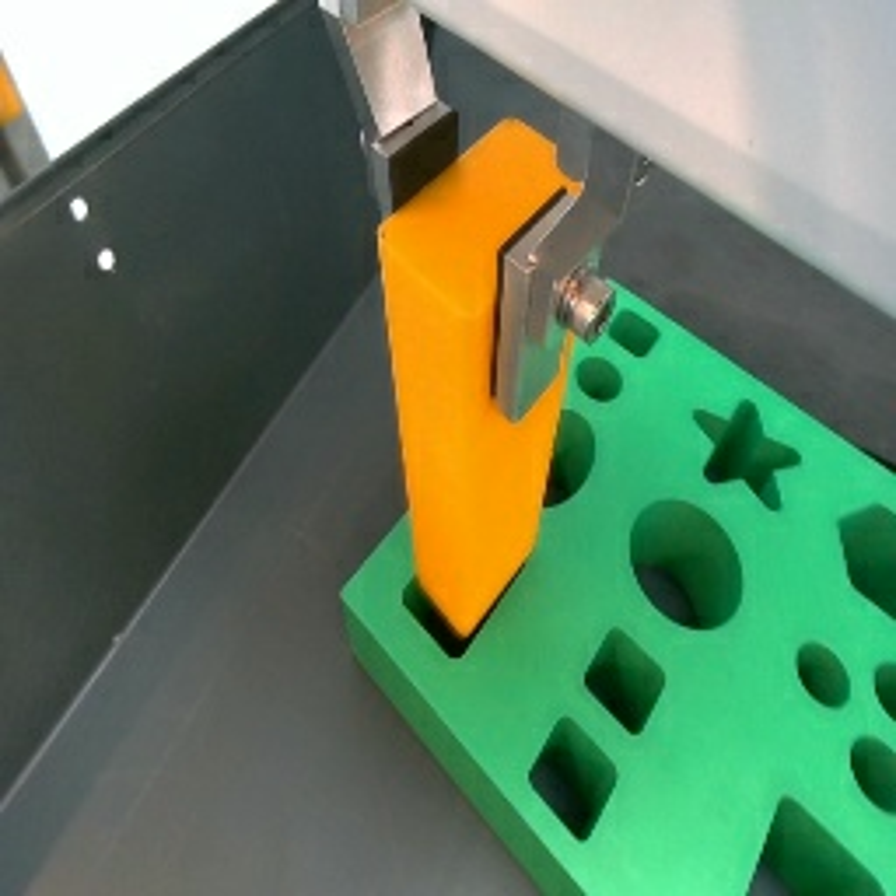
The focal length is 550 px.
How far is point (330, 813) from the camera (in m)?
0.245
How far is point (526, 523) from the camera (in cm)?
20.5
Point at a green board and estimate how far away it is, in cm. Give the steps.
Pixel: (687, 684)
Endpoints: (511, 849), (876, 467)
Size in pixels = √((876 − 511)² + (849 − 467)²) = 528 px
True size ≈ 23.6 cm
Distance from the camera = focal length × true size ÷ size in pixels = 550 × 23.6 ÷ 528 = 24.6 cm
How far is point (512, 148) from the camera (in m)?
0.132
